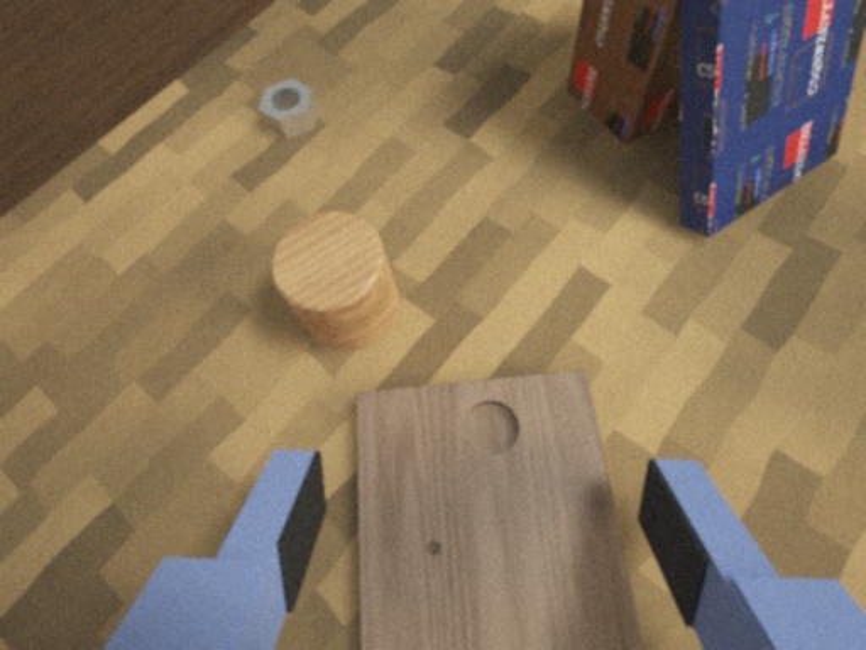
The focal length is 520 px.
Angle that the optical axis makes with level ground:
66 degrees
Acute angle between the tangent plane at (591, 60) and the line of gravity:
0 degrees
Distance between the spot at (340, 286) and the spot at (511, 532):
11 centimetres
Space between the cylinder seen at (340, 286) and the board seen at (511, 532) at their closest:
2 centimetres
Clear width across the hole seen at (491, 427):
2 centimetres
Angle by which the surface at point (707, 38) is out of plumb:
0 degrees
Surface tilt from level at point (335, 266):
0 degrees
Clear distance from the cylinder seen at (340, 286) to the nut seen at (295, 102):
9 centimetres
